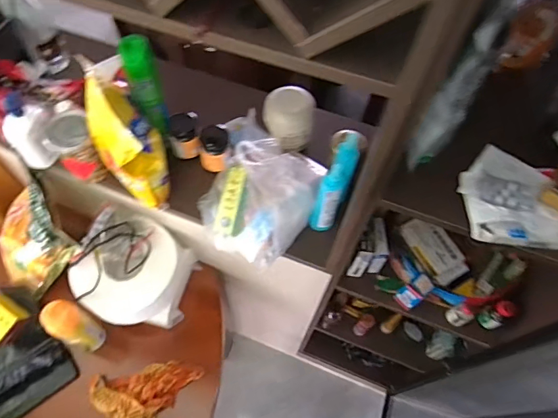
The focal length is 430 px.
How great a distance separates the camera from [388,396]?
4.995 feet

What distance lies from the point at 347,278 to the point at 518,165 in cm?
46.6

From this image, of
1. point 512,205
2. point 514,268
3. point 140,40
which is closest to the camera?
point 512,205

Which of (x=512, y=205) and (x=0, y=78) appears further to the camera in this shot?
(x=0, y=78)

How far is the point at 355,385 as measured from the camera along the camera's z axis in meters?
1.554

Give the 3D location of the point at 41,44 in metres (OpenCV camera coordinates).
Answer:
(-0.572, -0.397, 1.004)

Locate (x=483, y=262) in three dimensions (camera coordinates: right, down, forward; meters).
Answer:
(0.455, 0.119, 0.978)

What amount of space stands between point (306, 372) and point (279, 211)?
1.015m

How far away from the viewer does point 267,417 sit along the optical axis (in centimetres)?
166.8

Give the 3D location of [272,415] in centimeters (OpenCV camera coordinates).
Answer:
(-2.8, 78.6, 165.9)

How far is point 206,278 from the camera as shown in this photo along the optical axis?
1.082 meters

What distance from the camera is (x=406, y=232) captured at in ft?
3.049

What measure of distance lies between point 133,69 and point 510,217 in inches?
25.79

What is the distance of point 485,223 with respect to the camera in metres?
0.585

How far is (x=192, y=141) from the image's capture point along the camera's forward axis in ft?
2.981

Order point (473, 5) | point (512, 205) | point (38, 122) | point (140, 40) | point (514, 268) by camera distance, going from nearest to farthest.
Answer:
point (473, 5), point (512, 205), point (140, 40), point (38, 122), point (514, 268)

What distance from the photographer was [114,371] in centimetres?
101.9

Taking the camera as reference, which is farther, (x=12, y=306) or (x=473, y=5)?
(x=12, y=306)

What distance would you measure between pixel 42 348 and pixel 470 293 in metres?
0.971

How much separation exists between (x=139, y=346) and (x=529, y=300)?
2.920ft

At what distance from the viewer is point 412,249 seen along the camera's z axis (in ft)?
3.051

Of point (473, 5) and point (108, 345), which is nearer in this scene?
point (473, 5)

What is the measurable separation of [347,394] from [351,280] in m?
0.784
